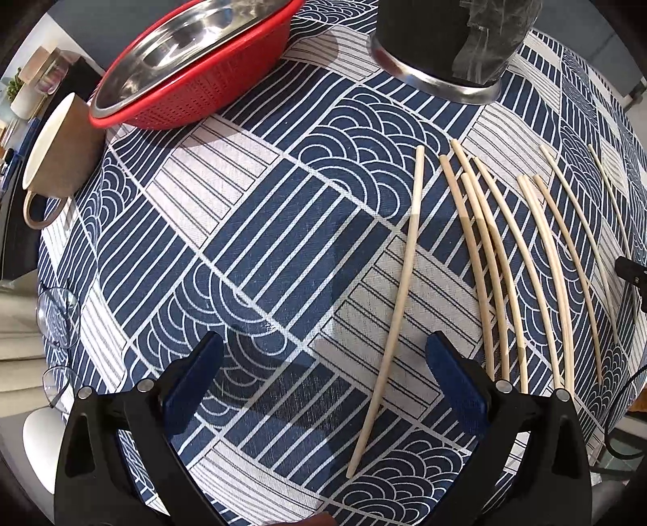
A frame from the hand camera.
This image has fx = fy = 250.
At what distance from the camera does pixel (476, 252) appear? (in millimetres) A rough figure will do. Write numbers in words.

One hundred sixteen millimetres.

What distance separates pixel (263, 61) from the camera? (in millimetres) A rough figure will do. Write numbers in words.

One hundred nine millimetres.

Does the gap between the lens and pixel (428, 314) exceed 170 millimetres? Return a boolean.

False

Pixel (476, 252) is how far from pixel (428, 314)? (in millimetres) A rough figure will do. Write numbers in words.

Forty-four millimetres.

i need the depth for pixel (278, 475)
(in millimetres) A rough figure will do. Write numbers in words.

One hundred four millimetres.

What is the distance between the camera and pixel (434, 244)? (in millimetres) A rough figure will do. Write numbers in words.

One hundred twenty millimetres.

